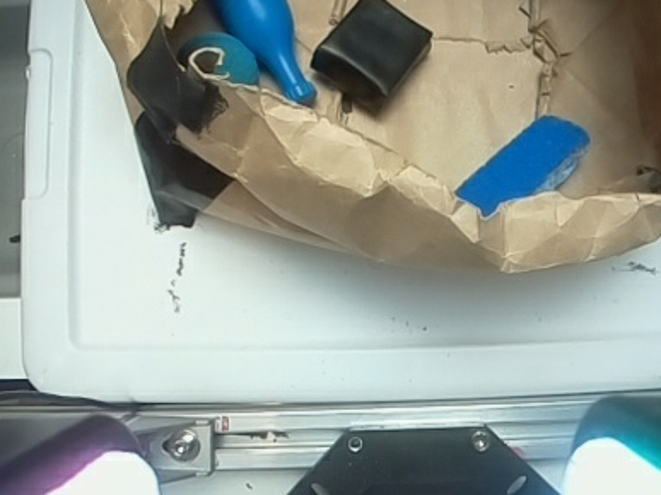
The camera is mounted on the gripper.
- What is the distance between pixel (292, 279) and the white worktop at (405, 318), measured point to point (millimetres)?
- About 59 millimetres.
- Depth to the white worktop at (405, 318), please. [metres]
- Looks like 0.278 metres.
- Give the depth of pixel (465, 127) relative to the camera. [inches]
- About 11.6 inches.
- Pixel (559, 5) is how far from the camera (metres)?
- That's 0.296 metres.
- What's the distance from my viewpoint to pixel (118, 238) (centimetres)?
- Approximately 28.8 centimetres.
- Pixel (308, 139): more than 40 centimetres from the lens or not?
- No
